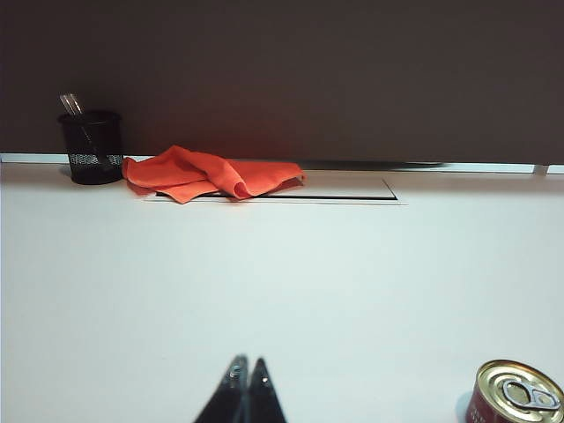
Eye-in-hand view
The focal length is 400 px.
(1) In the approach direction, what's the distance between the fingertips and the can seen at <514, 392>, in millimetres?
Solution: 104 millimetres
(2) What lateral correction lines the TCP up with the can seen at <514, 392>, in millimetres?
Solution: 151 millimetres right
